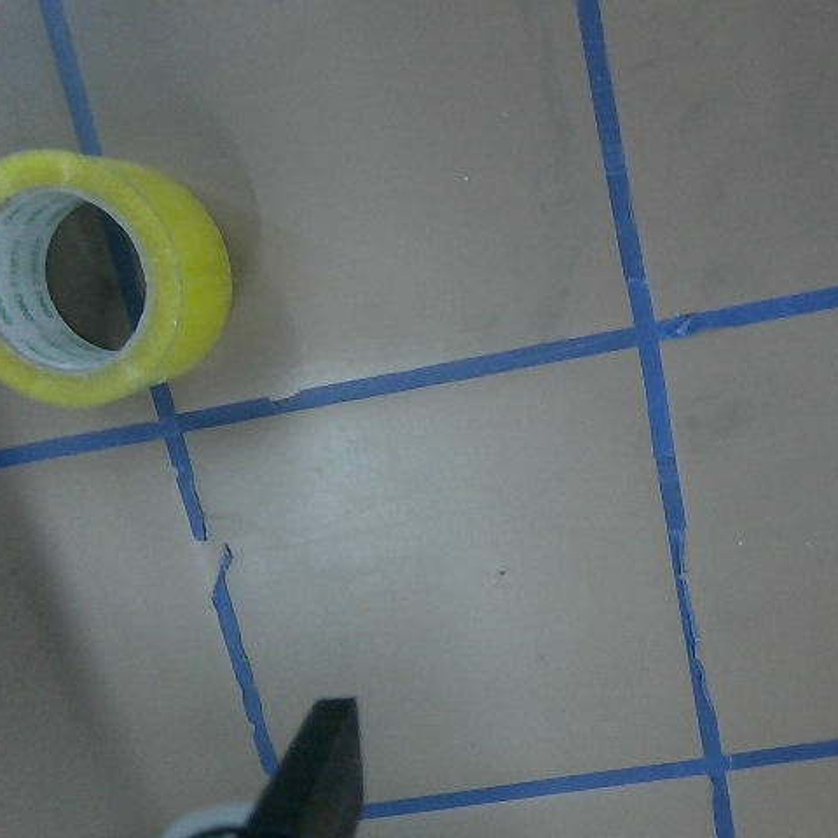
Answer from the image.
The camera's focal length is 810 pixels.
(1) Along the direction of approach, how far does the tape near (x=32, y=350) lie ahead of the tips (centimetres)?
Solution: 22.0cm
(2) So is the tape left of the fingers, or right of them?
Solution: Left
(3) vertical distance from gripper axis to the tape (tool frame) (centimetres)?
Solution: 6.6cm up
